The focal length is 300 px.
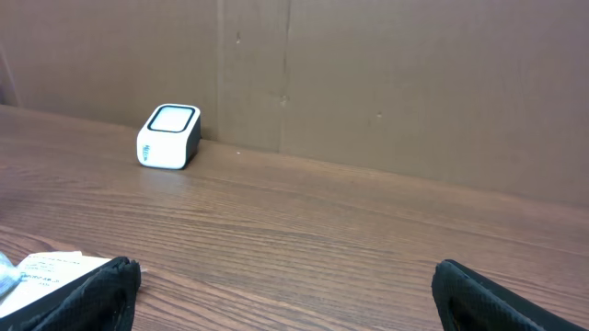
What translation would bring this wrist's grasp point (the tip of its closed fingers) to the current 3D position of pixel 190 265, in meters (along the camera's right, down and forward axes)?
(-0.116, 0.081, 0.245)

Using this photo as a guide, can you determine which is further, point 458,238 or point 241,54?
point 241,54

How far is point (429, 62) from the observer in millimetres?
519

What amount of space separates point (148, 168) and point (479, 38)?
2.005ft

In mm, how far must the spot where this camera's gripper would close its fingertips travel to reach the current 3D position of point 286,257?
283

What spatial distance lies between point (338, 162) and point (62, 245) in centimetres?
47.9

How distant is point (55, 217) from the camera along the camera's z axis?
394 mm

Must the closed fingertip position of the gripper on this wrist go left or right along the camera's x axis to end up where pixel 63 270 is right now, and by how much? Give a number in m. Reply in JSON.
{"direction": "left", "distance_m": 0.203}

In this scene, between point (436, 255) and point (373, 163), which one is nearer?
point (436, 255)

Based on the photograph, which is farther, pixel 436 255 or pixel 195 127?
pixel 195 127

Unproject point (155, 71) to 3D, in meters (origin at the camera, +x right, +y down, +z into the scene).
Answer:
(-0.303, -0.208, 0.663)

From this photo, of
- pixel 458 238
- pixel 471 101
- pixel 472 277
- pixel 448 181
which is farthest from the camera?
pixel 448 181

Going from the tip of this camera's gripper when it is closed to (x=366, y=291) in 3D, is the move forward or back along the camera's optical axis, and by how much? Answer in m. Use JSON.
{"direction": "forward", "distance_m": 0.234}

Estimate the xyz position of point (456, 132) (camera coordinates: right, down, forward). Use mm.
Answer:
(306, -58, 554)

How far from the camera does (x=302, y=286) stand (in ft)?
1.07

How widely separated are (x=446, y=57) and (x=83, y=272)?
23.09 inches

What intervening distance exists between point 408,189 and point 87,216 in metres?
0.52

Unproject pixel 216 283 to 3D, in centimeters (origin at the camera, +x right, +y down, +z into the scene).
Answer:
(-8.1, 12.9, 32.0)

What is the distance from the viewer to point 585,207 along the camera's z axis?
55.0 cm

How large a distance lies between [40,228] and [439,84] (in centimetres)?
64.1

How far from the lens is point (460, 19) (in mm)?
484

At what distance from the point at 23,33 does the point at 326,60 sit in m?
0.74

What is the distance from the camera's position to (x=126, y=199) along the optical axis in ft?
1.47

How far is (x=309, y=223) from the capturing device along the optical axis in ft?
1.43

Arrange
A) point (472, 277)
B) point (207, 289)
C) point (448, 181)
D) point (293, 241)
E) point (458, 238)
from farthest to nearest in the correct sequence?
1. point (448, 181)
2. point (458, 238)
3. point (293, 241)
4. point (207, 289)
5. point (472, 277)

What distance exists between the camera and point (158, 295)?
299 millimetres

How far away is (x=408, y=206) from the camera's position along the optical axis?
50.2 centimetres
